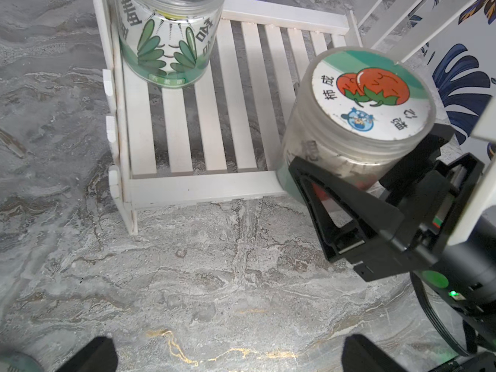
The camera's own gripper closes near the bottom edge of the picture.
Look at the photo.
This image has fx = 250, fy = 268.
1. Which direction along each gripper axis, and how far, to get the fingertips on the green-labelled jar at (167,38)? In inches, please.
left by 1.8, then up by 4.3, then forward by 6.0
